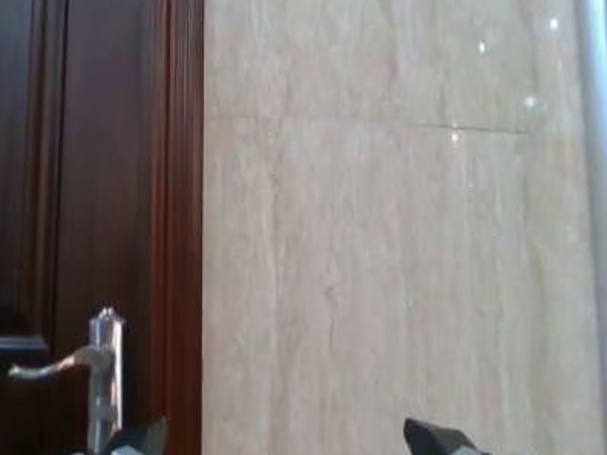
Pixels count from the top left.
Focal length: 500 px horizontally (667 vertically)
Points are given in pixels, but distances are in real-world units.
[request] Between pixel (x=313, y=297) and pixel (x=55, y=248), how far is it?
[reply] Close to 32.6 centimeters.
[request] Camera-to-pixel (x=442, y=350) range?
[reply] Its depth is about 56.5 centimeters.
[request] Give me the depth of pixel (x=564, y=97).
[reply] Depth: 63.9 centimeters.
